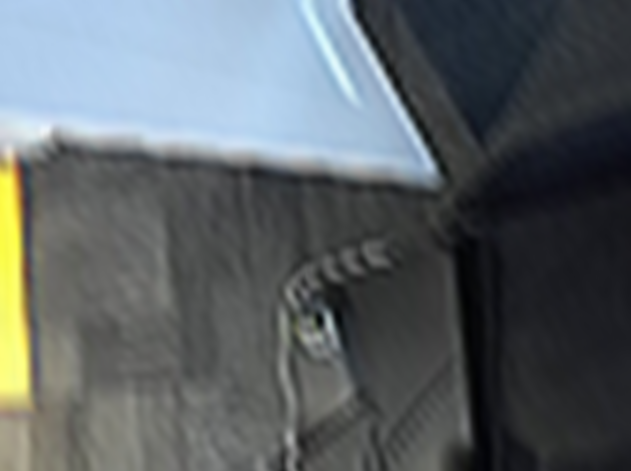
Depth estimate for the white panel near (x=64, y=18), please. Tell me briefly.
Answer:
Maybe 58.2 cm.
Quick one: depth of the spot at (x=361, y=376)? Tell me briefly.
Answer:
66.4 cm, roughly.
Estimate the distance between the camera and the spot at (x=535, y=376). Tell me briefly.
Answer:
56.2 cm from the camera.
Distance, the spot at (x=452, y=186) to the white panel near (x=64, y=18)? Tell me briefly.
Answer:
About 53.0 cm apart.
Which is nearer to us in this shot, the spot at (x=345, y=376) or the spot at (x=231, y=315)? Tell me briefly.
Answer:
The spot at (x=345, y=376).
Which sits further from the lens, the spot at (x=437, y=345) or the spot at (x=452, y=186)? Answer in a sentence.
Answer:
The spot at (x=452, y=186) lies farther out.
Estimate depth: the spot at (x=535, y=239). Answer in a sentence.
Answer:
It's 59.2 cm away.
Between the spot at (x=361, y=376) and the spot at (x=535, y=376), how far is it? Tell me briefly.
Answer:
About 17.8 cm, straight-line.
